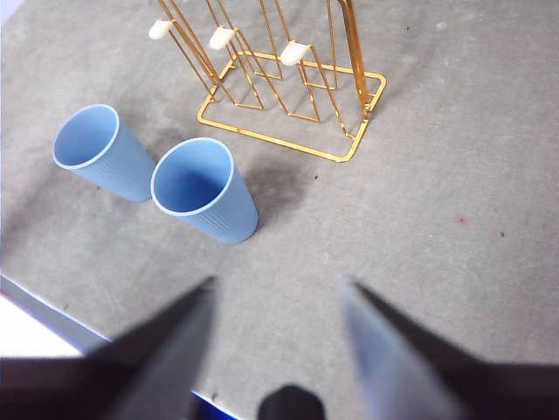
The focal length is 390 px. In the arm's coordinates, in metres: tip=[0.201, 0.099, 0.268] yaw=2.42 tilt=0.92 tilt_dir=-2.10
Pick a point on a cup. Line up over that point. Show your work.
Cup: pixel (198, 187)
Going straight down, the gripper lands at: (354, 379)
Offset right in the image ≈ -0.145 m
Offset up in the image ≈ 0.183 m
Image right, in the arm's axes = (cos(yaw), sin(yaw)) = (cos(2.42), sin(2.42)) = (-0.751, 0.661)
Image up, in the arm's axes = (-sin(yaw), cos(yaw)) = (-0.661, -0.751)
Move = offset right × image right + offset up × image up = -0.145 × (-0.751, 0.661) + 0.183 × (-0.661, -0.751) = (-0.012, -0.233) m
New position = tip + move = (0.201, 0.099) + (-0.012, -0.233) = (0.189, -0.134) m
Distance to move = √((-0.012)² + (-0.233)²) = 0.233 m
Lined up to begin with (within 0.02 m)? 0.233 ≥ 0.02, so no
